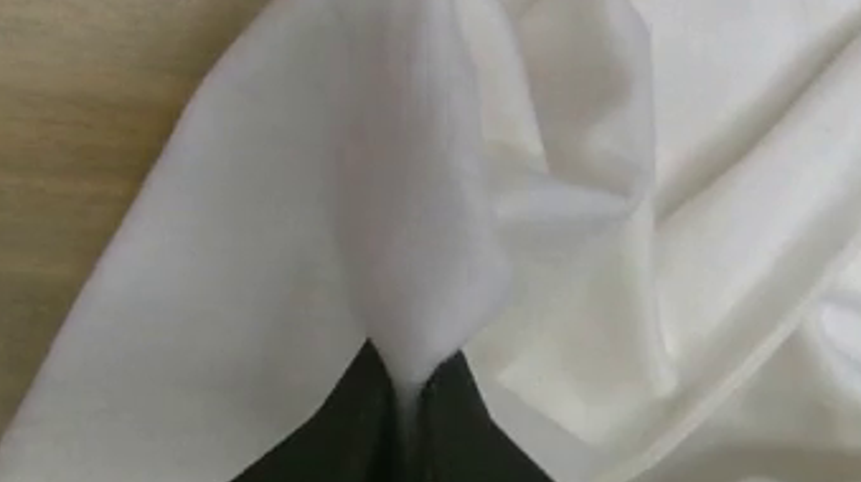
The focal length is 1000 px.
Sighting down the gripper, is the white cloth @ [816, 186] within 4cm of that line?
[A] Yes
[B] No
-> [B]
